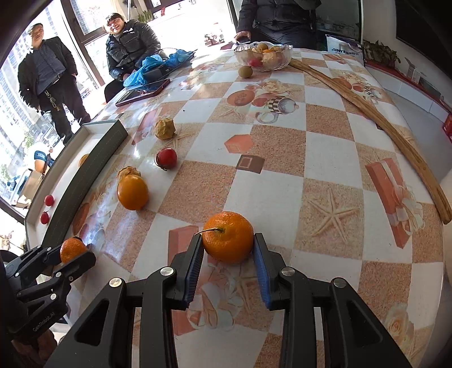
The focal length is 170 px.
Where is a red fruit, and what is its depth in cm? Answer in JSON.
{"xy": [167, 156], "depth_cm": 17.2}
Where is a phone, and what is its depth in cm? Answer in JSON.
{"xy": [151, 90], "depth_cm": 33.6}
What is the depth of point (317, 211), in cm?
12.9
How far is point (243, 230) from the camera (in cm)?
10.7
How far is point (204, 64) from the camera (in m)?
0.37
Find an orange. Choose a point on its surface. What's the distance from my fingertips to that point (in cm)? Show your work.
Where the fingertips would meet: pixel (229, 241), depth: about 12.9 cm
Orange: pixel (229, 244), depth: about 10.3 cm
Forward = object depth - fingertip depth = 10.3 - 12.9 = -2.6 cm
Right of the fingertips: about 0.0 cm
Down from the fingertips: about -0.6 cm
Straight-line distance = sqrt(forward^2 + right^2 + down^2) = sqrt((-2.6)^2 + 0.0^2 + (-0.6)^2) = 2.7 cm
